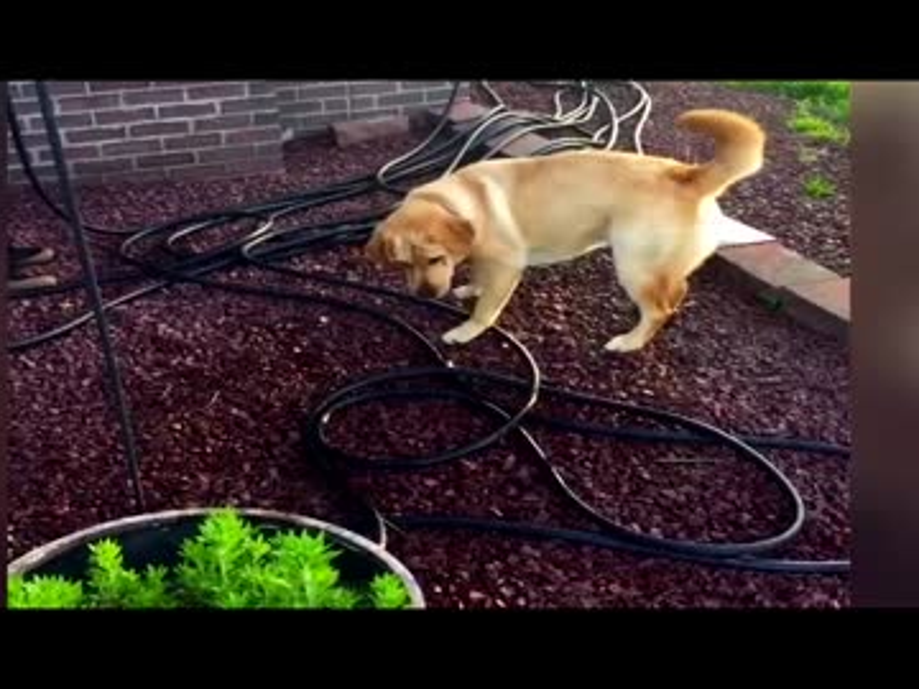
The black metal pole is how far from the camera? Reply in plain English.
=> It's roughly 2.89 meters from the lens.
